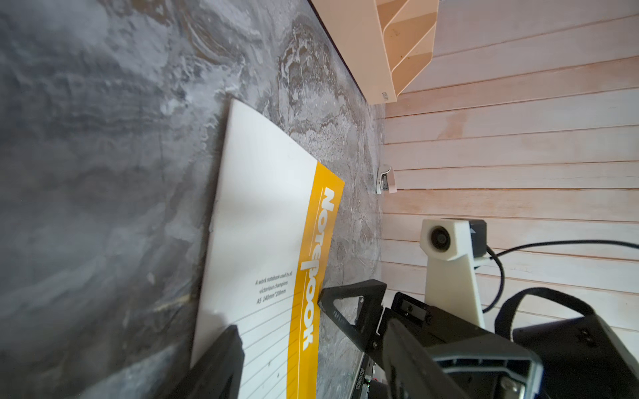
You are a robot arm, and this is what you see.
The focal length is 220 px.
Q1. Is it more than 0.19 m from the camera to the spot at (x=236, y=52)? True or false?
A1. false

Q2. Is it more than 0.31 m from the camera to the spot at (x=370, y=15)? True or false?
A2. false

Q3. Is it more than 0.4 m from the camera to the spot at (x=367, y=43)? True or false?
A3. false

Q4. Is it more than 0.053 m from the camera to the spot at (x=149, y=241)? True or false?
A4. true

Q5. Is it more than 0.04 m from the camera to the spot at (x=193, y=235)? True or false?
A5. true

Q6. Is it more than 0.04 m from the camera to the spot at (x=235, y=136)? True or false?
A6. true

